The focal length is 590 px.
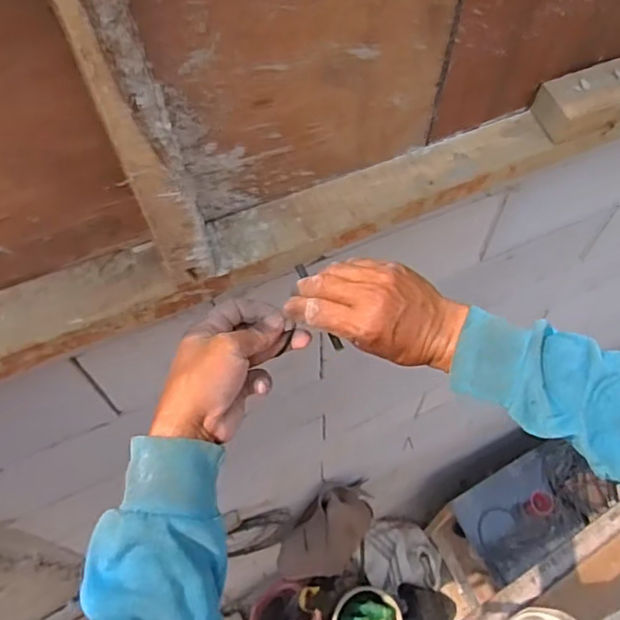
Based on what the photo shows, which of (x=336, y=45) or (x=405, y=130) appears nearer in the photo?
(x=336, y=45)

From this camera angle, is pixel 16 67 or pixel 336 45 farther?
pixel 336 45

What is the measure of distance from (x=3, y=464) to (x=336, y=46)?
708 millimetres

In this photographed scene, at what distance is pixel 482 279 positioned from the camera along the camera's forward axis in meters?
1.029

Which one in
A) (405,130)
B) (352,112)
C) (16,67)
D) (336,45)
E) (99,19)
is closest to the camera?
(99,19)

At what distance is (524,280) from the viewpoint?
110.8 centimetres

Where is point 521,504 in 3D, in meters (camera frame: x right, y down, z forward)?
(0.885, 0.793, 2.420)

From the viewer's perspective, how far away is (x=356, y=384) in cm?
128.4

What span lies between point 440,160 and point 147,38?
0.321 meters

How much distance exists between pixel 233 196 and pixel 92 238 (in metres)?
0.124

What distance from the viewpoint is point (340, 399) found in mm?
1286

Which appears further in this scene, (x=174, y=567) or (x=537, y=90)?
(x=537, y=90)

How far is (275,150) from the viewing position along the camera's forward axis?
511 mm

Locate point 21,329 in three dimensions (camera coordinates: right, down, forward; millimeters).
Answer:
(-227, 13, 505)

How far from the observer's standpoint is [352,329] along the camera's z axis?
0.432 m

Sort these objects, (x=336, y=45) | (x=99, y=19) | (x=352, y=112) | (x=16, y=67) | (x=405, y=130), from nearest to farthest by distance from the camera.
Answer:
1. (x=99, y=19)
2. (x=16, y=67)
3. (x=336, y=45)
4. (x=352, y=112)
5. (x=405, y=130)

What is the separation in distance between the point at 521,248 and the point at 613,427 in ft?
2.175

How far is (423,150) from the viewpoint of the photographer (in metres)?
0.593

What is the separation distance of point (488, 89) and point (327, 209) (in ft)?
0.670

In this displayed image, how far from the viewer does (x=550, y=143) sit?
1.930ft

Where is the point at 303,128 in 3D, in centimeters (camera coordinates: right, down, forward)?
(-0.3, -16.0, 50.7)

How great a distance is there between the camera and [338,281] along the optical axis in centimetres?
44.5

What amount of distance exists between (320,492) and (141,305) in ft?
4.510
